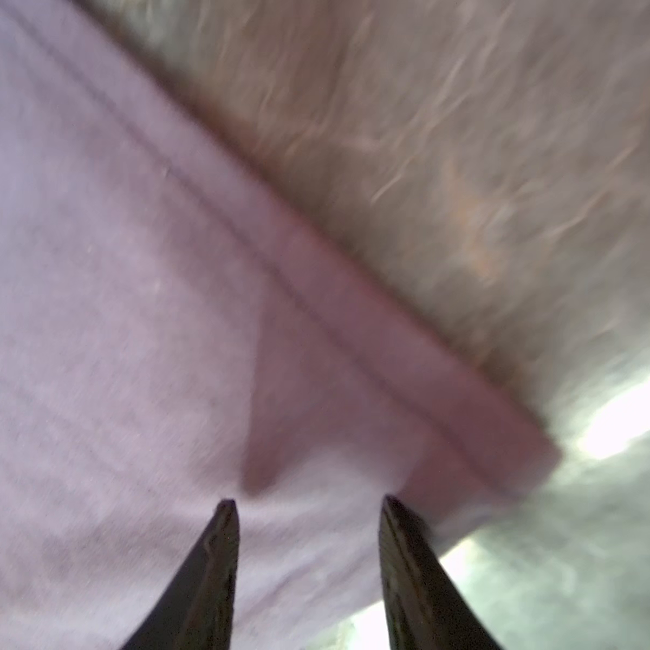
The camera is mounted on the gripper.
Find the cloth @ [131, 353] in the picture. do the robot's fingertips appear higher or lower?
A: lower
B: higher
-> A
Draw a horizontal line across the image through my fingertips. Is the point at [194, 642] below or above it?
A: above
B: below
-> B
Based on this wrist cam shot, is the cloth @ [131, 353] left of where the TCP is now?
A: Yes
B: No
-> A
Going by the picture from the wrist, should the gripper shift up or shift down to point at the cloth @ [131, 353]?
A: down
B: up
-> B
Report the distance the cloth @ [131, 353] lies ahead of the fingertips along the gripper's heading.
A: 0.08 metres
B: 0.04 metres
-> B
